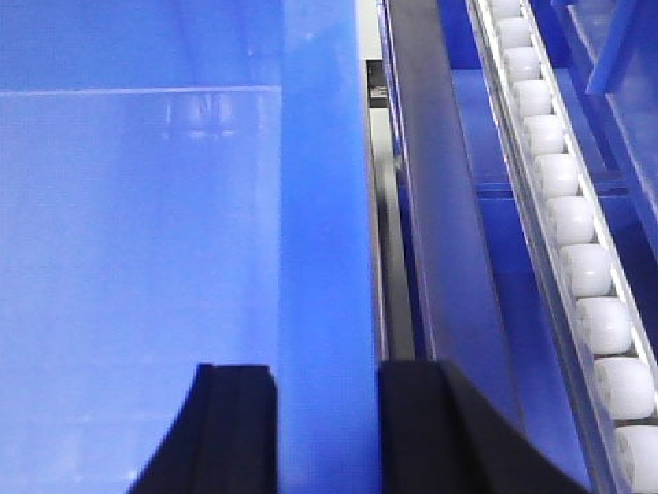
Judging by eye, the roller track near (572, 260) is 0.410 meters from the camera.
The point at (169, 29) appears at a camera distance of 0.294 meters.
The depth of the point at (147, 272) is 0.274 meters.
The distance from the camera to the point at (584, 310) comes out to 0.388 meters.
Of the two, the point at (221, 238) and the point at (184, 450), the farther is the point at (221, 238).
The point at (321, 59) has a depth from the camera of 0.153 meters.
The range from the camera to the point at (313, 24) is 0.159 meters.
